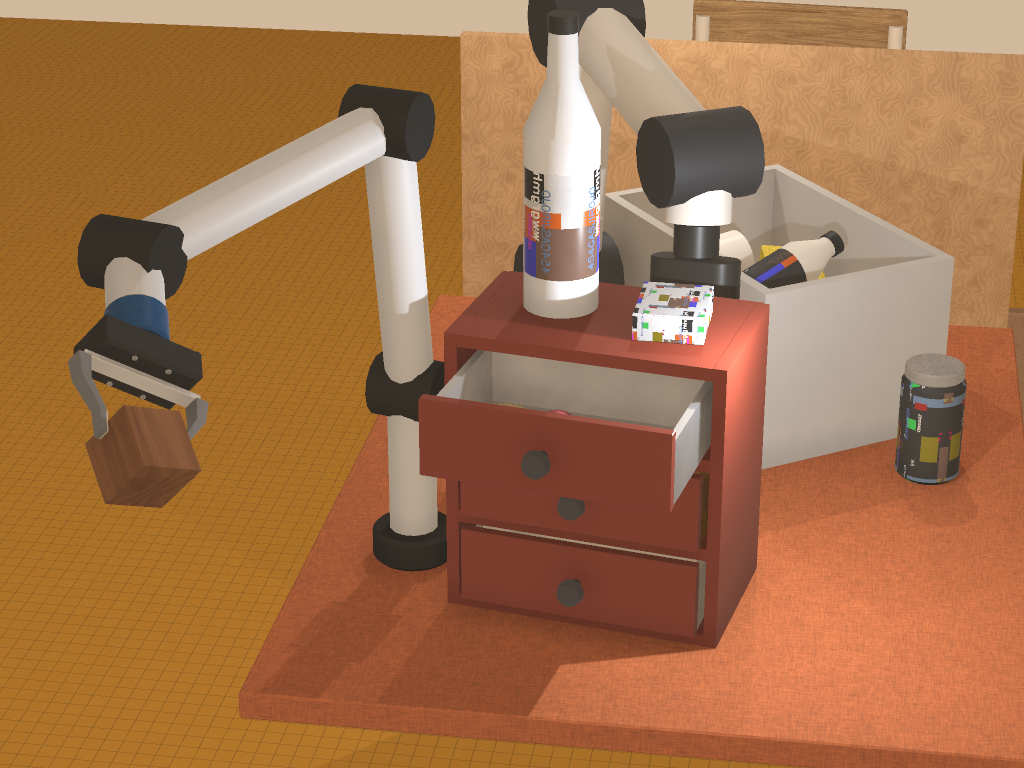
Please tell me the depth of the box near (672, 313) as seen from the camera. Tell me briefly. 2.21 metres from the camera.
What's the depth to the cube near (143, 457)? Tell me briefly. That's 1.84 metres.
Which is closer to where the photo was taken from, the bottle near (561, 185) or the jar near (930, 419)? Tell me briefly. The bottle is closest.
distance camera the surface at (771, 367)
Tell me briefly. Estimated at 2.59 metres.
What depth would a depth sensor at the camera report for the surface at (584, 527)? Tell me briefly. Estimated at 2.26 metres.
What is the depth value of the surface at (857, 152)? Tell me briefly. I'd estimate 3.22 metres.
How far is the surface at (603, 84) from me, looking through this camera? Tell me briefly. Estimated at 2.56 metres.
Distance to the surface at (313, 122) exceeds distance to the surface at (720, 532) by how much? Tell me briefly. That's about 4.34 metres.
